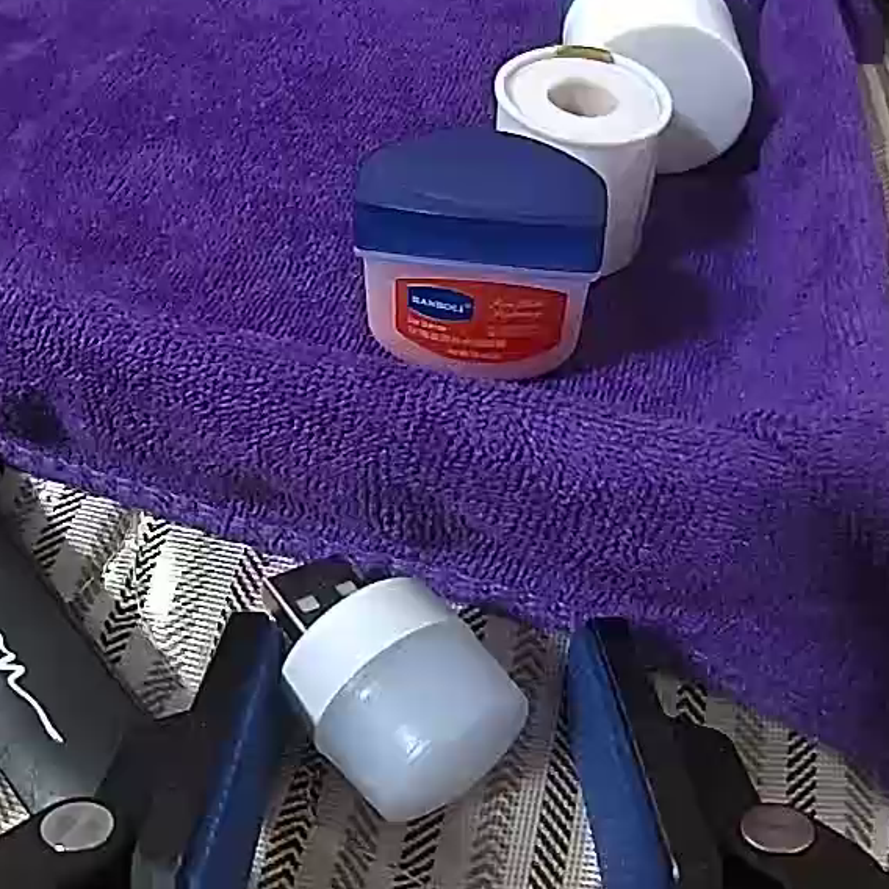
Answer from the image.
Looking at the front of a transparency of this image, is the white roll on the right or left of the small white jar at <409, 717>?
right
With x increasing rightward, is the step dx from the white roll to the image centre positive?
no
